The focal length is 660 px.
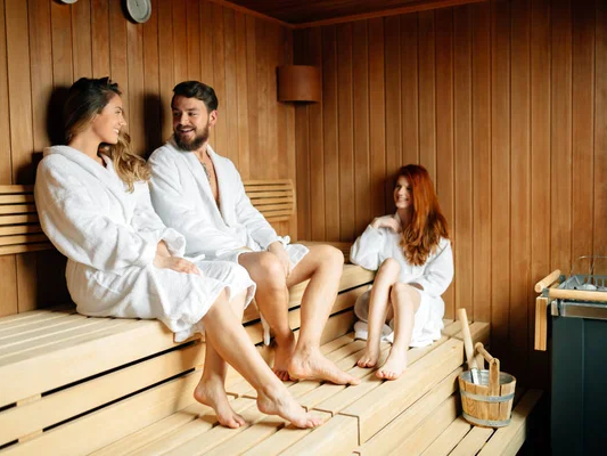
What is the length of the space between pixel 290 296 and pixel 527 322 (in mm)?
1367

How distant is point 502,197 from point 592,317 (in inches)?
35.5

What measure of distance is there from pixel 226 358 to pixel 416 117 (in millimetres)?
2036

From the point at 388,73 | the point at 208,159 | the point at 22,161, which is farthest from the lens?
the point at 388,73

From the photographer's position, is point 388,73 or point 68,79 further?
point 388,73

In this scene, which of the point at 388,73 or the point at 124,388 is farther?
the point at 388,73

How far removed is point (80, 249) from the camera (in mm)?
2298

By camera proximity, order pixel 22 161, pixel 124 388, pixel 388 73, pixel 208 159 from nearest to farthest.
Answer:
pixel 124 388 → pixel 22 161 → pixel 208 159 → pixel 388 73

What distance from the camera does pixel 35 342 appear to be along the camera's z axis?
200cm

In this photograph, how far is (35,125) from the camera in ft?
8.44

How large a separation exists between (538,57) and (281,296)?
6.18 feet

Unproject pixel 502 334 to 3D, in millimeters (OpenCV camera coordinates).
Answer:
(1066, 570, 3531)

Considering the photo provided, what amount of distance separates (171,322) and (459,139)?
203 centimetres

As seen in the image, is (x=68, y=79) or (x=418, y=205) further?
(x=418, y=205)

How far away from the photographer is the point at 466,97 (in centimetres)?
354

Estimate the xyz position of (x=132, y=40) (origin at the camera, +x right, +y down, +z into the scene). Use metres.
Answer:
(-0.77, -0.84, 2.98)

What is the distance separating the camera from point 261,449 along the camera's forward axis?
1949 mm

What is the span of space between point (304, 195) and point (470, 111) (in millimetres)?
1130

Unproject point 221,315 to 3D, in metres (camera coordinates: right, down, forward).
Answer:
(-0.27, 0.29, 2.17)

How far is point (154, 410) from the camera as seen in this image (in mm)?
2211

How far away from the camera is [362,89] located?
12.6ft

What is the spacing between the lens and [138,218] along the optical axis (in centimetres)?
268

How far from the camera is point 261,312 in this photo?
8.57ft
